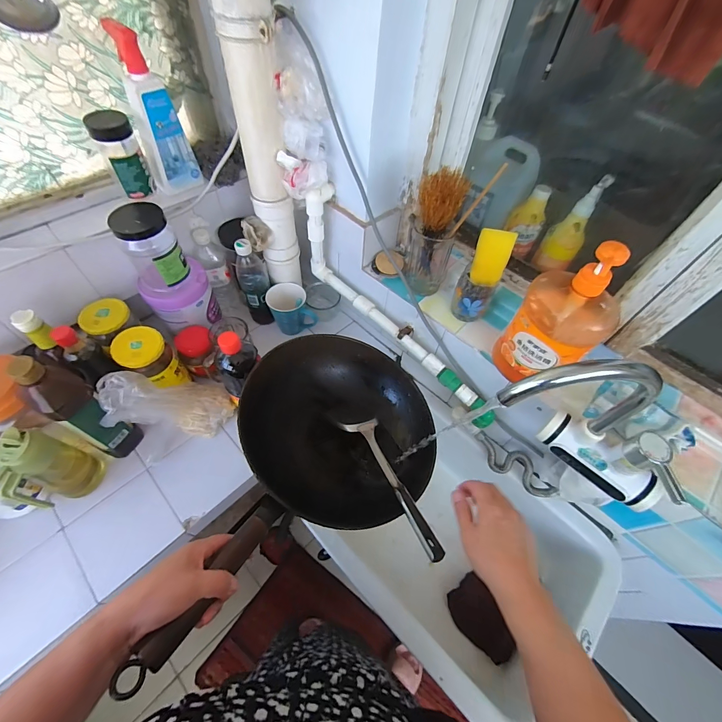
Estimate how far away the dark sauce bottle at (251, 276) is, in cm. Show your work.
Edge pixels: (241, 238), (266, 325)
Physical span parallel to the image plane ~ 20.6 cm
Span in pixels = sqrt((266 - 241)**2 + (325 - 238)**2) = 91 px
Focal length ~ 340 px
Depth = focal length * physical span / span in pixels = 340 * 20.6 / 91 = 77.0 cm
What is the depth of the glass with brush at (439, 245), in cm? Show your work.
Edge pixels: (503, 163), (428, 295)
Physical span parallel to the image plane ~ 26.5 cm
Span in pixels = sqrt((503 - 428)**2 + (295 - 163)**2) = 152 px
Depth = focal length * physical span / span in pixels = 340 * 26.5 / 152 = 59.3 cm
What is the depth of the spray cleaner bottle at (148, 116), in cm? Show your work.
Edge pixels: (112, 18), (181, 191)
Physical span parallel to the image plane ~ 33.1 cm
Span in pixels = sqrt((181 - 112)**2 + (191 - 18)**2) = 186 px
Depth = focal length * physical span / span in pixels = 340 * 33.1 / 186 = 60.5 cm
